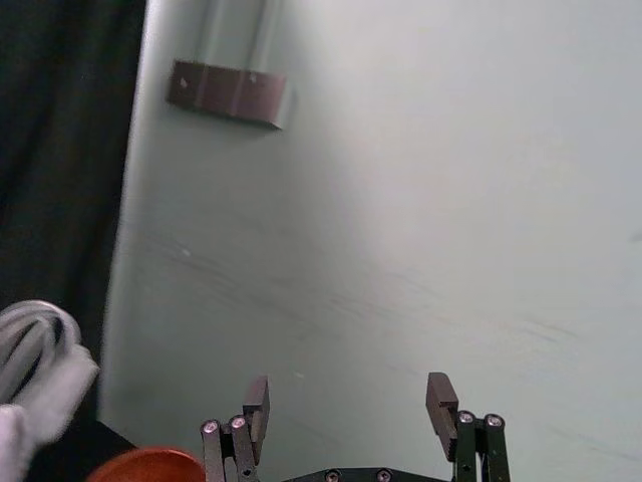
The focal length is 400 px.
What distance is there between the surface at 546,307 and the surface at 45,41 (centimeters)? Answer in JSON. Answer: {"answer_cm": 94.6}
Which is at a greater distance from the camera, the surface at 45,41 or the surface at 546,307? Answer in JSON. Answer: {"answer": "surface at 45,41"}
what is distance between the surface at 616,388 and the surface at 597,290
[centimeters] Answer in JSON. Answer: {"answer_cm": 13.8}
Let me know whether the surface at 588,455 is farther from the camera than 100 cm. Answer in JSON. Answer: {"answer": false}
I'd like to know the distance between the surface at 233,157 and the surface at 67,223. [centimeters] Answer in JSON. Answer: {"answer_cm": 35.9}
